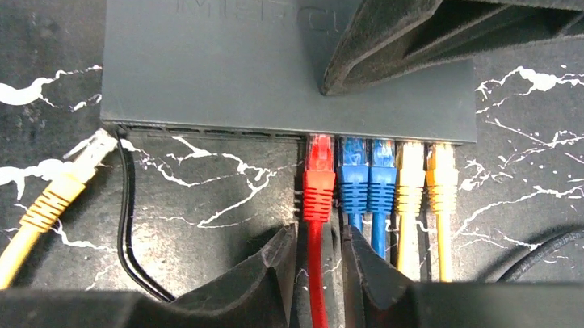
### Would the left-right distance between the loose yellow plug seen at 83,161 and the red plug seen at 318,184 start shrinking if the loose yellow plug seen at 83,161 rolled toward the left of the picture?
A) no B) yes
A

### In image pixel coordinates, with x growing rightward, does the red plug seen at 318,184 have a larger x value than the loose yellow plug seen at 83,161?
A) no B) yes
B

